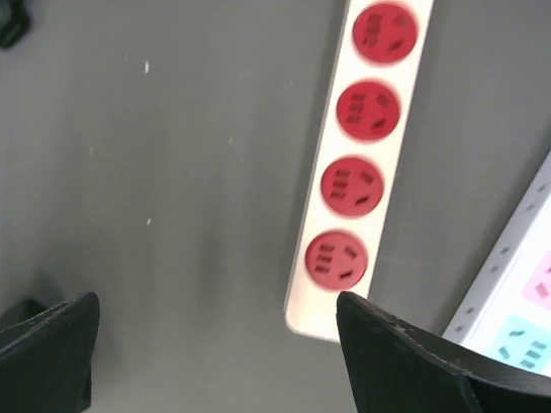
Determine how far the end effector tips are from the white power strip at column 383, row 32.
a: 18.8 centimeters b: 26.7 centimeters
Answer: a
distance left right from fingers to the white socket strip at column 309, row 302?
a: 5.4 centimeters to the right b: 5.4 centimeters to the left
Answer: a
Please estimate how far the white socket strip at column 309, row 302 lies ahead of the gripper tips along its pointing axis.
a: 9.5 centimeters b: 4.9 centimeters
Answer: b
